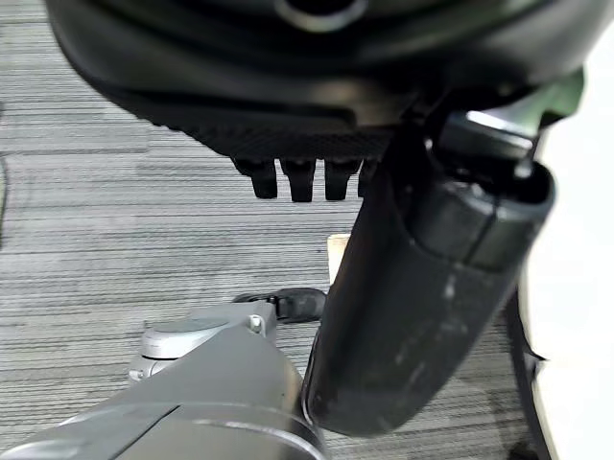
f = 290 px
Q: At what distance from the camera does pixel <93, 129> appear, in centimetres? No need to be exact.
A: About 59 cm.
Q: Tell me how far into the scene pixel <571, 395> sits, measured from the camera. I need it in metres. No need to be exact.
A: 0.23 m or so.
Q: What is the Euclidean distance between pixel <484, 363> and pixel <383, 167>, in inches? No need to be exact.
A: That's roughly 27 in.
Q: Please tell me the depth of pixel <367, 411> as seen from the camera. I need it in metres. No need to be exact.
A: 0.07 m or so.
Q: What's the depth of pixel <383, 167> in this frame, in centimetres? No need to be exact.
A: Pixel <383, 167> sits about 6 cm away.
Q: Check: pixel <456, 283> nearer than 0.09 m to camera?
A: yes
